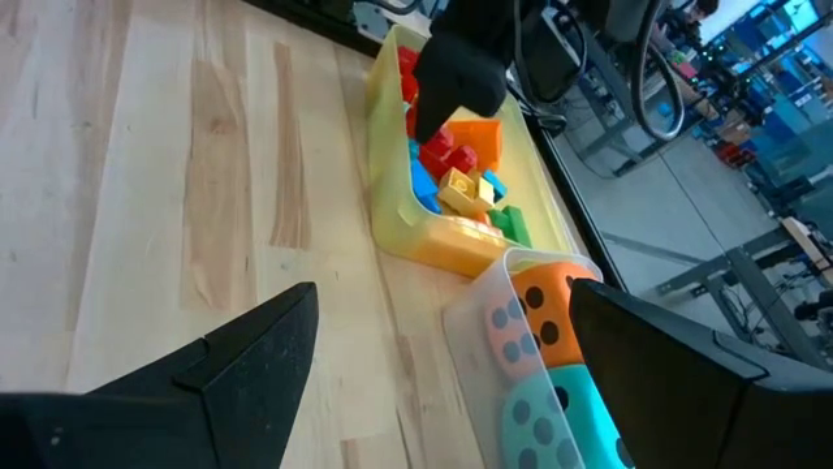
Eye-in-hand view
how should the end effector move to reach the teal die near [539, 444], relative to itself
In centimetres, please. Roughly is fine.
=> right: 7; down: 17; forward: 11
to reach the red block near [461, 160] do the jaws go right? (Y/N)
=> Y.
Tell me whether the jaws would still fall short of the red block near [461, 160] once pushed 20 cm along their axis. (Y/N)
=> Y.
